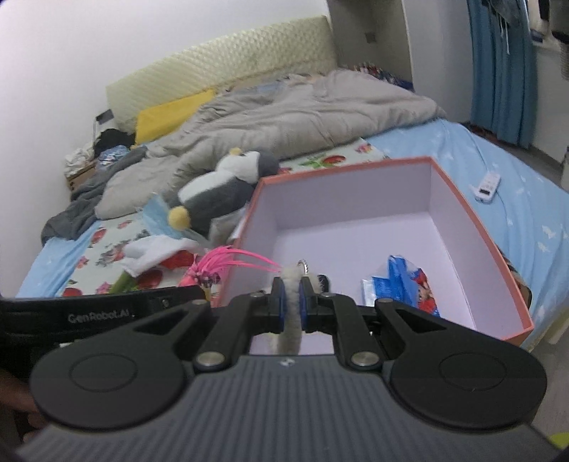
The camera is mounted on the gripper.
The box @ (473,220) — depth?
A. 18 cm
B. 12 cm
C. 27 cm
C
Who is nearer to the camera, point (171,258) or the blue packet @ (402,284)?
A. point (171,258)
B. the blue packet @ (402,284)
B
I'm wondering how far the white remote @ (487,185) is from point (311,6).
A. 428 cm
B. 291 cm
C. 198 cm
C
For this image, is the camera closer to the grey duvet @ (285,121) or not, when compared with the white remote @ (487,185)?
A. No
B. Yes
A
Report the depth value at point (439,81).
A. 329 cm
B. 161 cm
B
Point (311,6) or point (366,224): which one is nearer the camera?
A. point (311,6)
B. point (366,224)
B
